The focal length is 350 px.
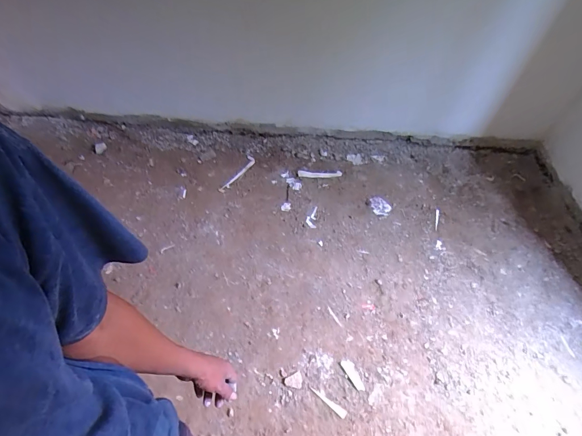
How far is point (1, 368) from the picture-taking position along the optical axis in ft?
0.695

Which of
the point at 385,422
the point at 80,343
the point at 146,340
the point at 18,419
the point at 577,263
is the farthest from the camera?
the point at 577,263

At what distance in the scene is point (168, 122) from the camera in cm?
173.4

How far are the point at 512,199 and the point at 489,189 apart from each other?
11.7cm

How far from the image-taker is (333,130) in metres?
1.782

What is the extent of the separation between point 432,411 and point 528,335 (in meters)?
0.535

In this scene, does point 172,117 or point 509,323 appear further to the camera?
point 172,117

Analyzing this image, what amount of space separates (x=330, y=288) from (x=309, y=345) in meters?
0.256

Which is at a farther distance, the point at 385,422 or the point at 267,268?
the point at 267,268

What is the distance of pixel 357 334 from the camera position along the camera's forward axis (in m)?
1.374

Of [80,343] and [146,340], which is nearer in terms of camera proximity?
[80,343]

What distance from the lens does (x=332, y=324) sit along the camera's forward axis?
138.8 centimetres

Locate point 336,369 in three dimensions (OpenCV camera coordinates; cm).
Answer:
(16.6, 54.9, 127.8)

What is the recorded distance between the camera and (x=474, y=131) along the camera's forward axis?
1878mm

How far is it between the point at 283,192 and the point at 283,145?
0.871 feet

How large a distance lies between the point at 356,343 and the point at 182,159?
1138 mm

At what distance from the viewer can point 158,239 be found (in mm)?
1535

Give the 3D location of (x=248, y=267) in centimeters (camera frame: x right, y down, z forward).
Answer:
(-18.1, 21.2, 149.6)

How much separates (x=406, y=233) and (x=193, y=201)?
1.016m

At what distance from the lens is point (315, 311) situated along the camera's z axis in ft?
4.628

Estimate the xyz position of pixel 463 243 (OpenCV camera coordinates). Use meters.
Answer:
(0.805, 0.120, 1.649)

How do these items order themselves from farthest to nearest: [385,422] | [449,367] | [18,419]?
[449,367], [385,422], [18,419]

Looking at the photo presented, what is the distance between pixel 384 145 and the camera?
1862mm
